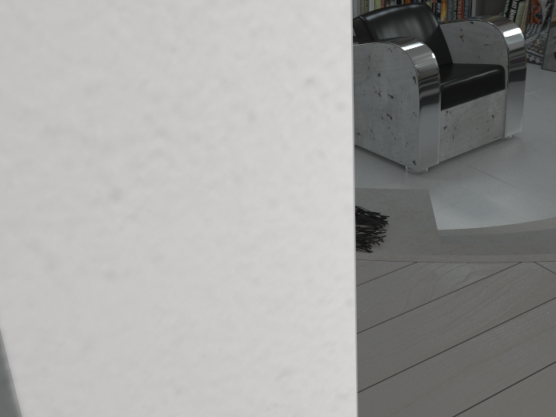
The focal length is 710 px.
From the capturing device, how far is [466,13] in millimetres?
5462

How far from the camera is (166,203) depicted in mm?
279

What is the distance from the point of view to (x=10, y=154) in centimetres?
24

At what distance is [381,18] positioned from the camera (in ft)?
12.6

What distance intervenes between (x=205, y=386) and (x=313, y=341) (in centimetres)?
6

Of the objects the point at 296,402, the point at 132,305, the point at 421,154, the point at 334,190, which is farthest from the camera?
the point at 421,154

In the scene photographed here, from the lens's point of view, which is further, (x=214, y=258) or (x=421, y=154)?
(x=421, y=154)

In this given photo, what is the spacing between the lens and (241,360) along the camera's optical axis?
330 millimetres

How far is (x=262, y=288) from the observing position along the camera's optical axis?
320mm

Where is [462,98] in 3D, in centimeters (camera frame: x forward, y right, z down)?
(359, 94, -56)

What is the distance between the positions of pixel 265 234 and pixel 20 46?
0.13 metres

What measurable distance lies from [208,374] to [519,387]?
3.41ft

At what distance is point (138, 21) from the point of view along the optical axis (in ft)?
0.80

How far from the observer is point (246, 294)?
317 millimetres

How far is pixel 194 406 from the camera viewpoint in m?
0.33

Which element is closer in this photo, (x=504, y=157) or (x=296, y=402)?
(x=296, y=402)

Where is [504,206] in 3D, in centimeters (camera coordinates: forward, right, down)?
(326, 104, -1)

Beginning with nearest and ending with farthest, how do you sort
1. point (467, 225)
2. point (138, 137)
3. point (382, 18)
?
point (138, 137) → point (467, 225) → point (382, 18)

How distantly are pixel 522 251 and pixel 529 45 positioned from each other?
3.70 meters

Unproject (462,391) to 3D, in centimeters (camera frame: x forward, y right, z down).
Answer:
(123, 31, 31)

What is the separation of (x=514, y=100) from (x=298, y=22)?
12.5 ft

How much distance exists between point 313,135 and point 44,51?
0.12 m

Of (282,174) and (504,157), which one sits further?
(504,157)
